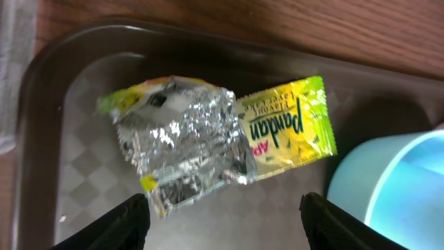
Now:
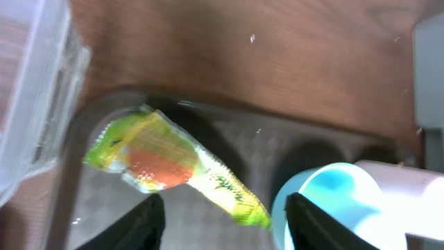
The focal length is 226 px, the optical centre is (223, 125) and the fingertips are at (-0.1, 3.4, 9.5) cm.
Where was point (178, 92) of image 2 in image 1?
[195, 24]
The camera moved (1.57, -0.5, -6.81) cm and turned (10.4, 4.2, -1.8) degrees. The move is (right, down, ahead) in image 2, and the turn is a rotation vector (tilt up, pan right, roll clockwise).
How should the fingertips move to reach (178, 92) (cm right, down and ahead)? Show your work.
Match in image 1: (195, 24)
Lens distortion: small
Corrected for the turn = (195, 24) rotated by (-10.4, -4.2, 1.8) degrees = (183, 68)
Disparity in y = 68 - 92 = -24 px
Pixels from centre = 68 - 125 = -57 px
Depth = (focal length * move down - pixels from centre * move ahead) / disparity = (226 * (-0.5) - (-57) * (-6.81)) / (-24) = (-113 - 388.17) / (-24) = -501.17 / (-24) = 20.9 cm
Right of the camera = (x - centre x) * depth / focal length = (178 - 223) * 20.9 / 226 = -4.2 cm
Down from the camera = (y - centre y) * depth / focal length = (92 - 125) * 20.9 / 226 = -3.1 cm
Offset = (right, down, depth) - fingertips = (-4.2, -3.1, 20.9) - (-0.1, 3.4, 9.5) = (-4.1, -6.5, 11.4) cm
Between the fingers? no
